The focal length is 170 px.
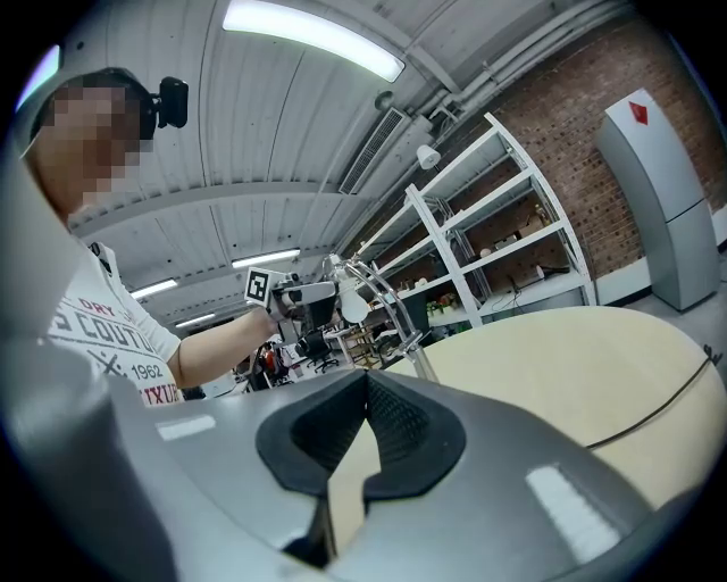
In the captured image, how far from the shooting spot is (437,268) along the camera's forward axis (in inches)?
62.27

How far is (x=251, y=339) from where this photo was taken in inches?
12.45

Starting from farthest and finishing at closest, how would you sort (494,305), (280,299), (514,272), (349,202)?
(349,202) → (514,272) → (494,305) → (280,299)

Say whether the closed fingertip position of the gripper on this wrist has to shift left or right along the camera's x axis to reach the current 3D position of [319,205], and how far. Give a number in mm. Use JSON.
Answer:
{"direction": "left", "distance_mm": 766}

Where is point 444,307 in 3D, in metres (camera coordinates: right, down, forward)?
(0.886, 0.223, 1.865)

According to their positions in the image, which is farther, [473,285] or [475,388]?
[473,285]

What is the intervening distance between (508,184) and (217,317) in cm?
637.9

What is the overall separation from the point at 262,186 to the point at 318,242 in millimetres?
2156

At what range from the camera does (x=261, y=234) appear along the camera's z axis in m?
2.536

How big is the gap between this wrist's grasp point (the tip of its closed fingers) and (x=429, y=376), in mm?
157

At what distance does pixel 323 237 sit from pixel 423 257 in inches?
89.62

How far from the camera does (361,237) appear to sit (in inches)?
131.53

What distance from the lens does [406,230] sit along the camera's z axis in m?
2.351

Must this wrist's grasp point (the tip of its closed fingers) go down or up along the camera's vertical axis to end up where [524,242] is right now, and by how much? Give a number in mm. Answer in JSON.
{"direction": "up", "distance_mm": 384}

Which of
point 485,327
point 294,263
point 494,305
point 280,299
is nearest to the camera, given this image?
point 280,299

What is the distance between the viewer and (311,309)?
0.323m

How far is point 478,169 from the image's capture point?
1367 mm

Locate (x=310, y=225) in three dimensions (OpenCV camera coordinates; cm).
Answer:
(-106.3, -116.6, 299.4)

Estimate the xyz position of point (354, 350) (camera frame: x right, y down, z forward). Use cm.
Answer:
(-22.9, 112.6, 296.6)

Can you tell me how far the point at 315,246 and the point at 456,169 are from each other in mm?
3309

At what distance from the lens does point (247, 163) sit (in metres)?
1.309

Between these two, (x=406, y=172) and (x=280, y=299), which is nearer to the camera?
(x=280, y=299)

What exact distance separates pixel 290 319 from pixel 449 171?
1.640m

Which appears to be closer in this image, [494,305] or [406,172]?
[494,305]

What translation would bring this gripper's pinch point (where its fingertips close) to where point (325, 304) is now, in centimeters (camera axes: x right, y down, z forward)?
(-7.6, -2.2, 22.3)

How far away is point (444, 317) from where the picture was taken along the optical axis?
5.750 ft

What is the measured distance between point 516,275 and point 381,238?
5.500ft
